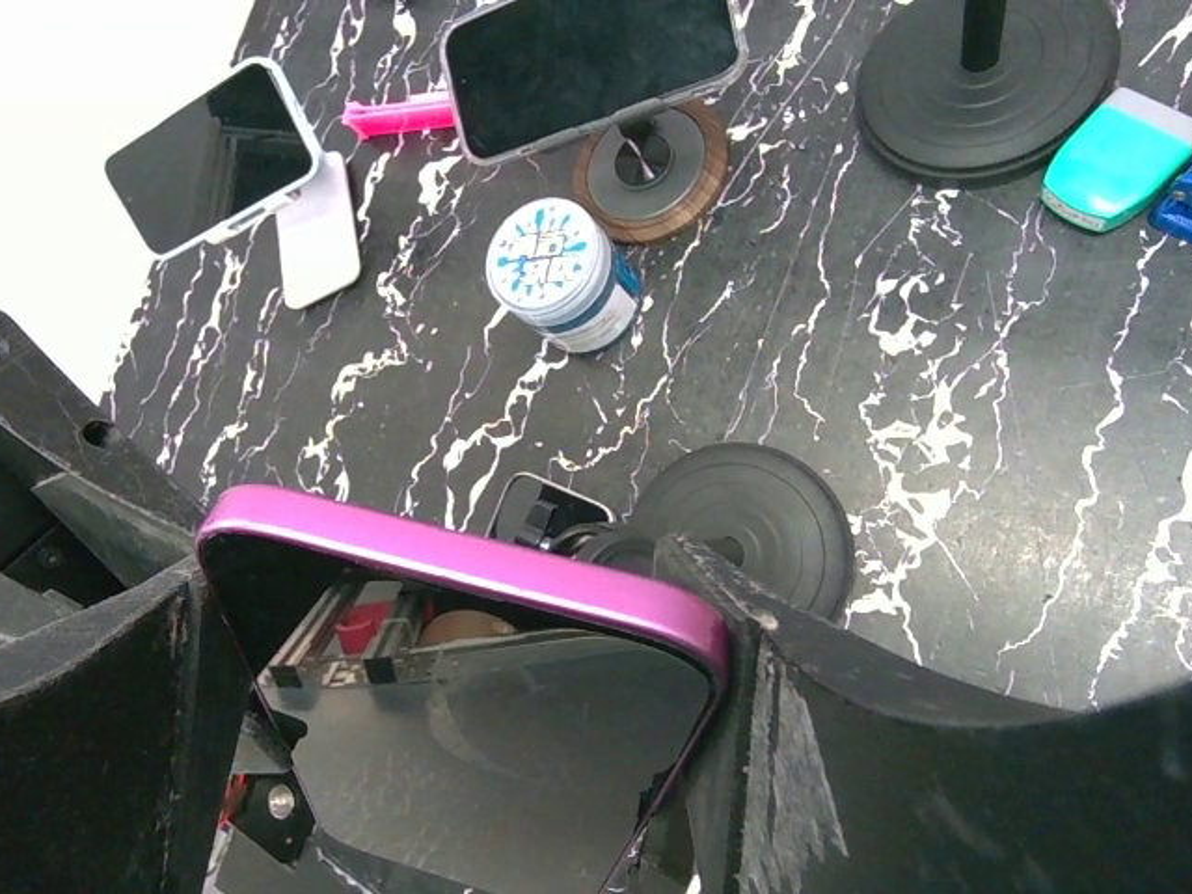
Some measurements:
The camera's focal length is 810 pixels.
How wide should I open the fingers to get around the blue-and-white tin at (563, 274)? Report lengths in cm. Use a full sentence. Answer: The span of the blue-and-white tin at (563, 274) from edge to edge is 6.0 cm.
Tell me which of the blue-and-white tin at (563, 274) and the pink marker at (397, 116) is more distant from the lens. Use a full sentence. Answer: From the camera's viewpoint, the farther of the blue-and-white tin at (563, 274) and the pink marker at (397, 116) is the pink marker.
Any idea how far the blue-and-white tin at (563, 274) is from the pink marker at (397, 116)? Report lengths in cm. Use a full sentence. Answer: The Euclidean distance from the blue-and-white tin at (563, 274) to the pink marker at (397, 116) measures 22.6 cm.
